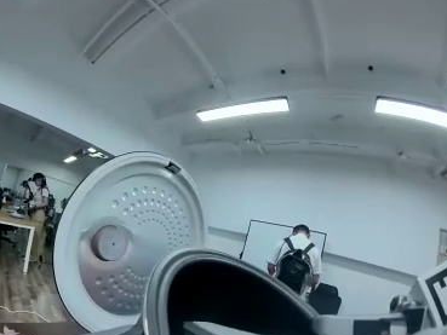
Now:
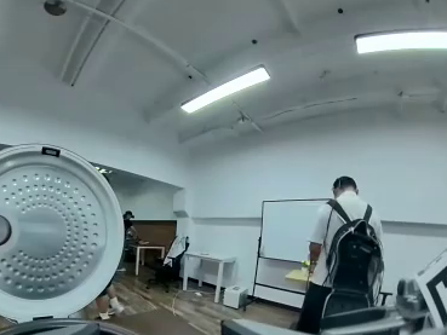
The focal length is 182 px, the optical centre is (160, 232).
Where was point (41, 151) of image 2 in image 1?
[164, 165]
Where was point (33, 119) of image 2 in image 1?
[44, 87]
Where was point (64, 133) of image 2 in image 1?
[73, 111]
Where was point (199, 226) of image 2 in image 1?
hidden
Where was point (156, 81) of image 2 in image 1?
[177, 82]
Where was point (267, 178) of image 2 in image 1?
[258, 199]
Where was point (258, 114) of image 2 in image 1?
[265, 137]
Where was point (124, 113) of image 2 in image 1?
[136, 103]
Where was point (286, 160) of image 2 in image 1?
[280, 186]
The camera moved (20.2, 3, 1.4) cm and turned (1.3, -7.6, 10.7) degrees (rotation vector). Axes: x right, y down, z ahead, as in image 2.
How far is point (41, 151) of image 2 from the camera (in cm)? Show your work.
Same point in image 1: (164, 165)
Lens distortion: too large to triangulate
Estimated depth: about 23.3 cm
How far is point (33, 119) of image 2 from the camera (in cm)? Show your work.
Same point in image 1: (44, 87)
Lens distortion: too large to triangulate
Estimated depth: about 206.3 cm
